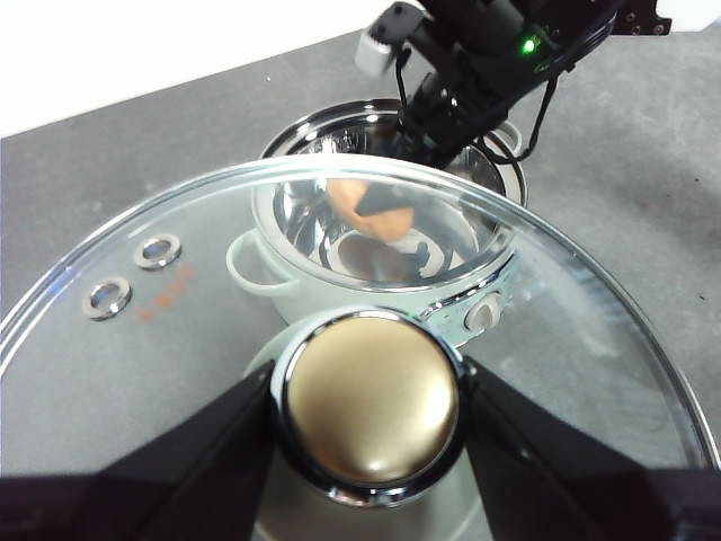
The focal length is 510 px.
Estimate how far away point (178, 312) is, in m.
0.526
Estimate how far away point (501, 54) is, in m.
0.319
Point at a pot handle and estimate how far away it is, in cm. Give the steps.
Pixel: (249, 239)
Edges: (233, 240), (279, 296)
Span in the image = √((279 - 233)² + (296 - 240)²) = 72 px
Physical span ≈ 6.2 cm
Distance from the camera = focal length · physical span / span in the image = 510 · 6.2 / 72 = 43.9 cm
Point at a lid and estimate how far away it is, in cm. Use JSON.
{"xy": [94, 383], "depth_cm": 48.1}
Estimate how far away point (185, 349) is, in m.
0.500
